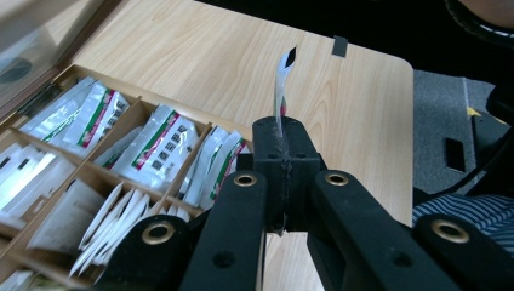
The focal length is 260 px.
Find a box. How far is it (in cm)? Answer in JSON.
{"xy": [101, 178], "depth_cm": 21.1}
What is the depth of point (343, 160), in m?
0.303
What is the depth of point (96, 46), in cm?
36.9
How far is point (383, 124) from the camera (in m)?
0.337
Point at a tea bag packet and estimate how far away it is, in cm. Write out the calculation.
Position in the image: (150, 160)
Endpoints: (137, 181), (181, 116)
Apparent size = sqrt((181 - 137)^2 + (181 - 116)^2) = 78 px
Actual size: about 6.4 cm
Distance from the camera = focal length * actual size / apparent size = 260 * 6.4 / 78 = 21.3 cm
